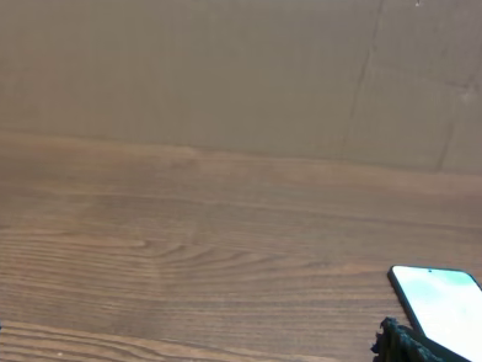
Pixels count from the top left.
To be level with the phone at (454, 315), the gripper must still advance 18.2 cm.
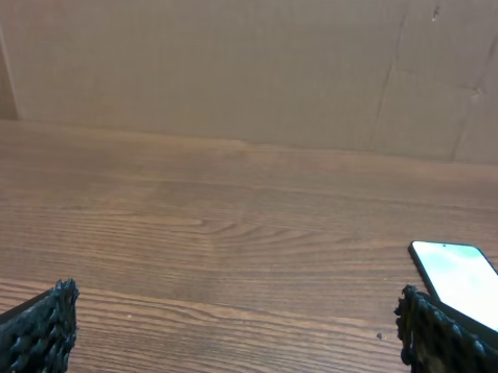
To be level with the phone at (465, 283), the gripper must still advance 18.2 cm.
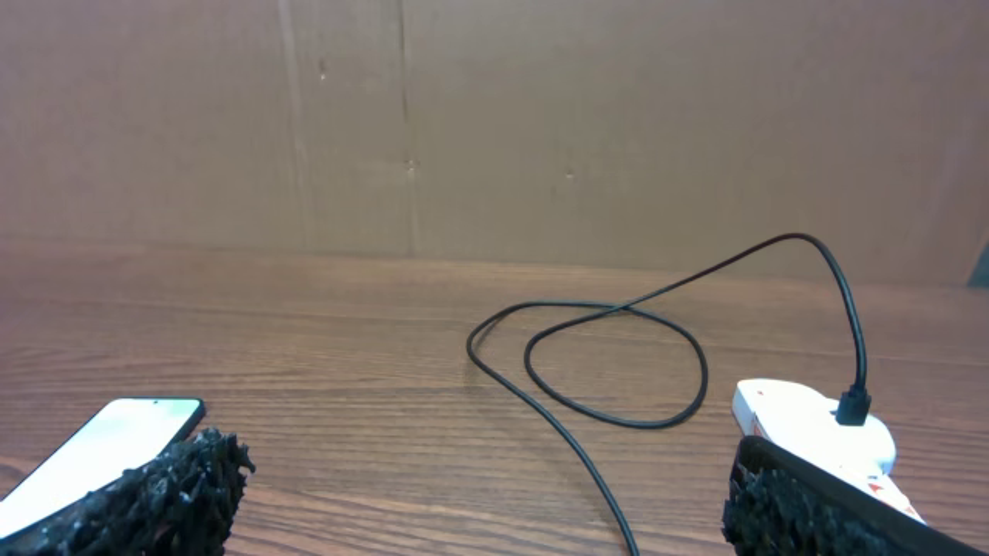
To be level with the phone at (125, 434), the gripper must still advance 19.5 cm.
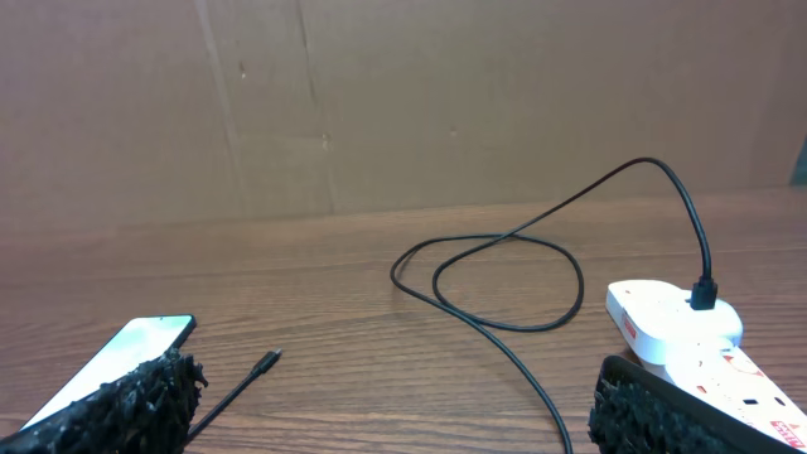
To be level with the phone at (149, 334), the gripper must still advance 25.0 cm.
